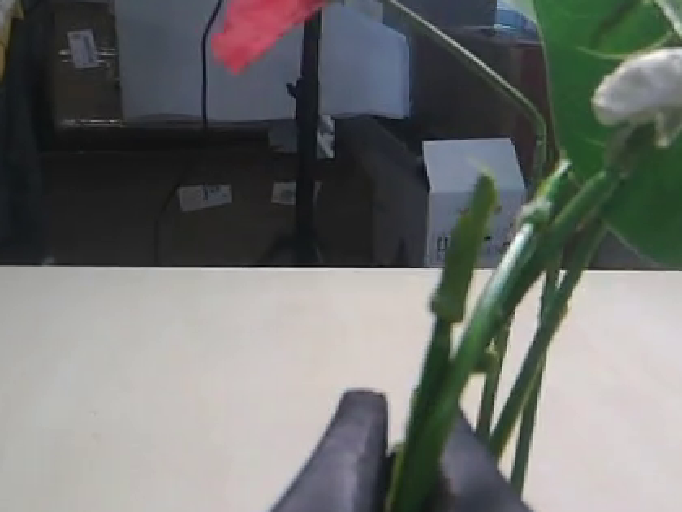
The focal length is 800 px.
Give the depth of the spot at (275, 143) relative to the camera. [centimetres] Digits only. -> 189.7
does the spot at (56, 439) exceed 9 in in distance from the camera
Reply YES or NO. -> YES
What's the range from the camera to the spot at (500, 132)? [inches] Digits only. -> 67.9
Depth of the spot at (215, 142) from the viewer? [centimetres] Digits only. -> 187.0
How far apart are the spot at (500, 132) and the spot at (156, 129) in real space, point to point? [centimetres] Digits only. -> 77.2
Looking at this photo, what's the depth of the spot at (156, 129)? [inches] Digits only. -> 72.5
